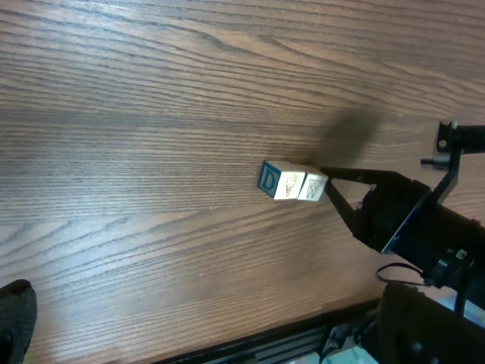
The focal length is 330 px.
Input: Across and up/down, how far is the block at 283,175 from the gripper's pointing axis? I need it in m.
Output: Right by 0.076 metres and down by 0.057 metres.
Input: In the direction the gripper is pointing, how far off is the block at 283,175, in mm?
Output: ~209 millimetres.
